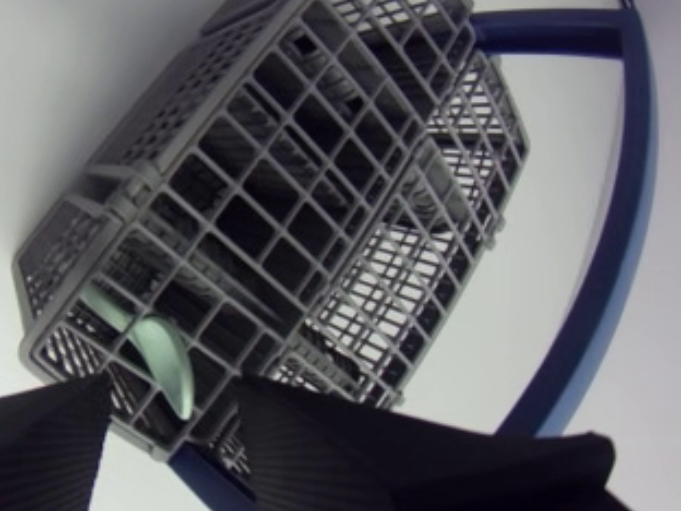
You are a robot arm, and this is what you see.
Relative to the pale green utensil handle at <164, 359>, how far back does the basket at <311, 171> sit in m? -> 0.041
How far is the pale green utensil handle at <164, 359> away from the basket at <311, 171> in m? -> 0.080
Say the depth of the spot at pixel <129, 33>. (in m) -> 0.222
